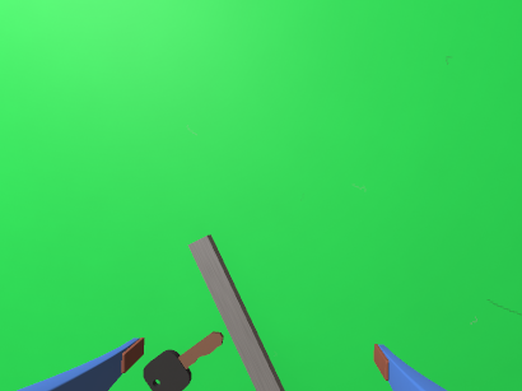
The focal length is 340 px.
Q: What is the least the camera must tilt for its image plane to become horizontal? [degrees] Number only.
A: 11
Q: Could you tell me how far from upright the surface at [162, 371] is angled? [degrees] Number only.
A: 90
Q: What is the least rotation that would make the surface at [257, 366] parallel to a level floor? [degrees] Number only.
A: 0
